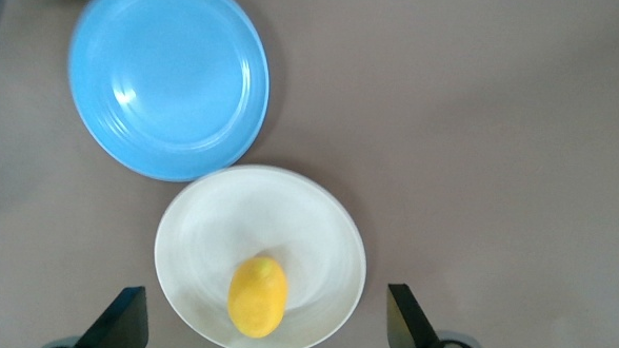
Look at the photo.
Need to align with the lemon near (257,292): what's my horizontal and vertical correction? Measure in centimetres.
2.4 cm to the left, then 11.4 cm down
How far forward, along the gripper's axis, is the lemon near (257,292) from the tips of the jaws? Measure in centimetres.
22.7 cm
